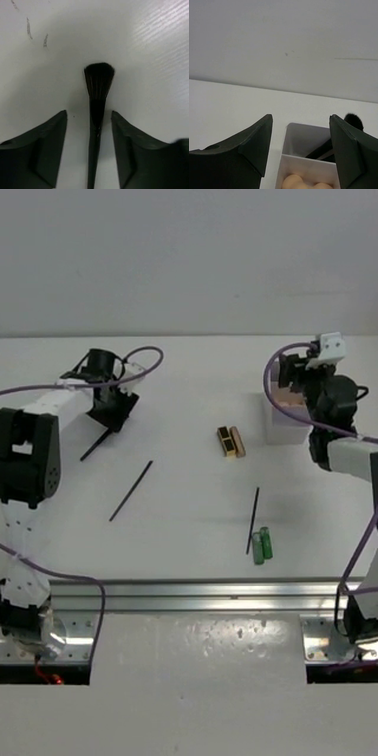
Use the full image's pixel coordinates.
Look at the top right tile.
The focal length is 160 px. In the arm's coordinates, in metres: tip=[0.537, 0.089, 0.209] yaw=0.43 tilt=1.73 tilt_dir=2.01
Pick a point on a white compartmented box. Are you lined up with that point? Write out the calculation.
White compartmented box: at (293, 138)
Going straight down, the gripper lands at: (301, 183)
Offset right in the image ≈ -0.015 m
Offset up in the image ≈ 0.062 m
Image right, in the arm's axes = (cos(yaw), sin(yaw)) = (cos(0.43), sin(0.43)) = (0.909, 0.417)
Image up, in the arm's axes = (-sin(yaw), cos(yaw)) = (-0.417, 0.909)
Move = offset right * image right + offset up * image up = -0.015 * (0.909, 0.417) + 0.062 * (-0.417, 0.909) = (-0.039, 0.050) m
Goal = tip + move = (0.537, 0.089) + (-0.039, 0.050) = (0.498, 0.139) m
Length of the move = sqrt((-0.039)^2 + 0.050^2) = 0.063 m
Lined up (within 0.02 m)? 0.063 >= 0.02, so no
